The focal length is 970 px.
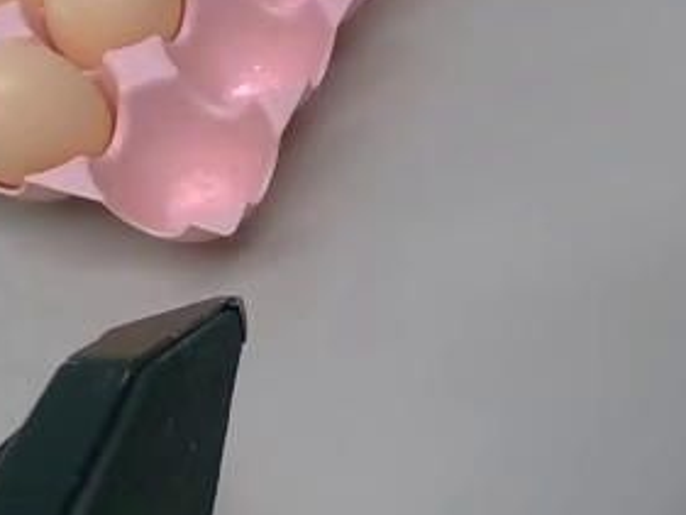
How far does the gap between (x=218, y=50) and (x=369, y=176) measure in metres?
0.060

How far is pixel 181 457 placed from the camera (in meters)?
0.084

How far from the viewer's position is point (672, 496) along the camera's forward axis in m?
0.224

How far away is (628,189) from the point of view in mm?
284

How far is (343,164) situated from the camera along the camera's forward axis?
0.292m

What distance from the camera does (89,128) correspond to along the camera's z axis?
26.5cm

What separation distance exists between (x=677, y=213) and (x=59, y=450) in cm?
24.2

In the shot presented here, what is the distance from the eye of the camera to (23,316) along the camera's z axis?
260 mm

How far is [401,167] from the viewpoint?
0.290 metres

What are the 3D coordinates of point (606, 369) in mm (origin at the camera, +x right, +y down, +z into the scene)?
(69, 30, 245)

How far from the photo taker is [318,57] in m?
0.288

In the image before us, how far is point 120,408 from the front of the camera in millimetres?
73

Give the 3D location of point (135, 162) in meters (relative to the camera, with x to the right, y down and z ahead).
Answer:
(-0.055, -0.026, 0.271)

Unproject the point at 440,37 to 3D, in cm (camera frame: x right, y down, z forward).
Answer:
(3.4, -7.5, 32.8)

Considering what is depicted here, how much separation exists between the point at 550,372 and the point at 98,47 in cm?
15.5
